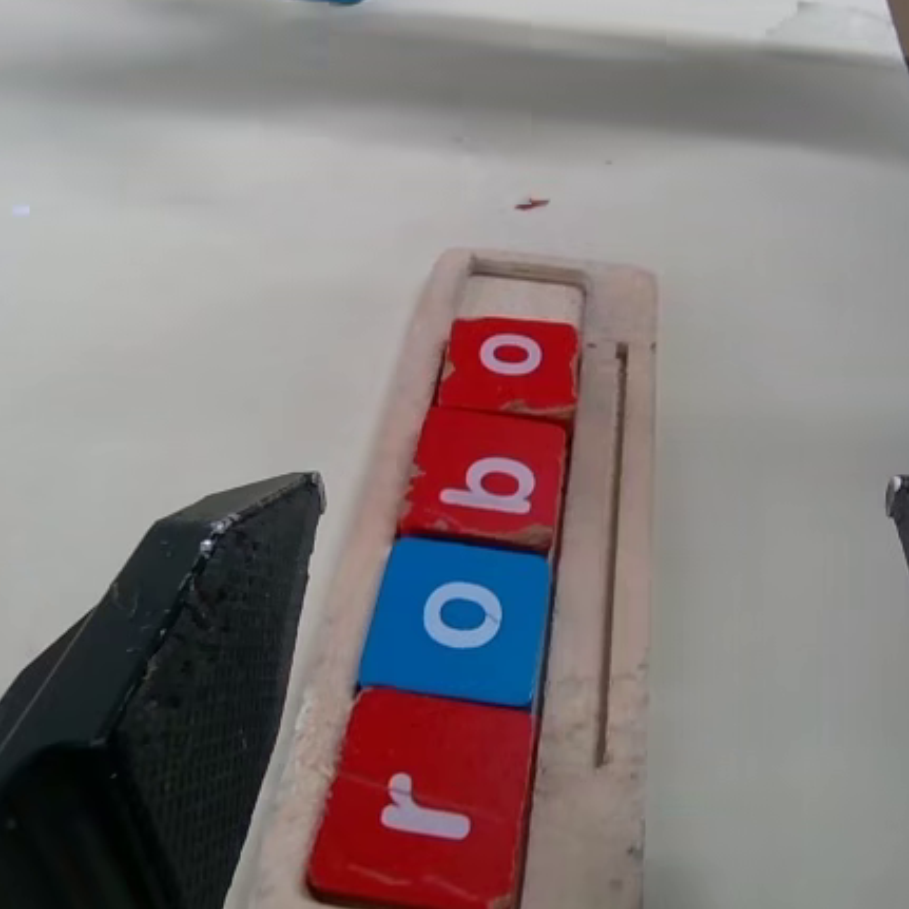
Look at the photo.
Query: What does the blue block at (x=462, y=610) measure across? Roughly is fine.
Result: 3 centimetres
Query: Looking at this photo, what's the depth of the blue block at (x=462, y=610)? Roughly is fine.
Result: 15 centimetres
